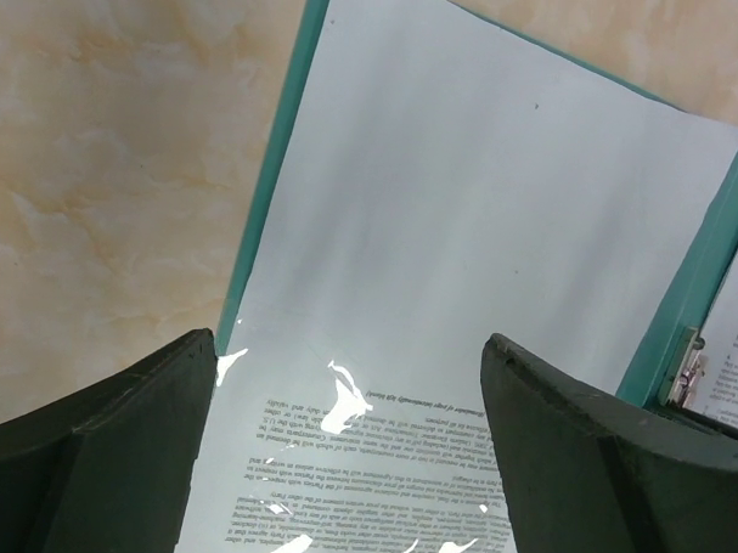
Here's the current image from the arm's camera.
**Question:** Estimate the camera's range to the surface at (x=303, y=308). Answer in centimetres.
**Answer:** I'd say 23.5 cm.

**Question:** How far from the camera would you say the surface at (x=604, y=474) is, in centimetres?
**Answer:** Its depth is about 7.9 cm.

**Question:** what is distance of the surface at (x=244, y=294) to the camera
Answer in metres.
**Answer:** About 0.225 m.

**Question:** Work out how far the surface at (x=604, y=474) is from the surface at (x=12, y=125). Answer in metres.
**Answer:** Close to 0.210 m.

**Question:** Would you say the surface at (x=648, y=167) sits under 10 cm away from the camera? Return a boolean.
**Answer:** false

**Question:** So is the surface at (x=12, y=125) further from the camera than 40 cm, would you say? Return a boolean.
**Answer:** false

